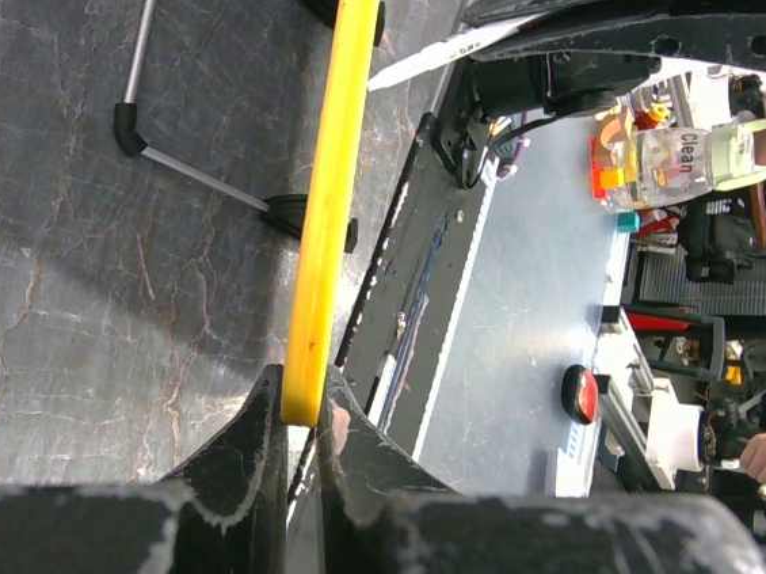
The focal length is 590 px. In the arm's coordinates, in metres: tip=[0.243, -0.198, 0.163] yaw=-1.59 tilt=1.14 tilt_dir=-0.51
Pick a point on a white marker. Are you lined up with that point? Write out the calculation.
White marker: pixel (469, 41)
Where the gripper would land if lowered straight down: (49, 360)
Gap right in the image ≈ 0.125 m
Gap up in the image ≈ 0.141 m
Image right, in the arm's axes = (cos(yaw), sin(yaw)) = (cos(-1.59), sin(-1.59)) = (-0.019, -1.000)
Image up, in the arm's axes = (-sin(yaw), cos(yaw)) = (1.000, -0.019)
Move = gap right * image right + gap up * image up = 0.125 * (-0.019, -1.000) + 0.141 * (1.000, -0.019) = (0.139, -0.128) m
New position = tip + move = (0.243, -0.198) + (0.139, -0.128) = (0.382, -0.326) m
Distance to move = sqrt(0.139^2 + (-0.128)^2) = 0.189 m
Lined up (within 0.02 m)? 0.189 >= 0.02, so no
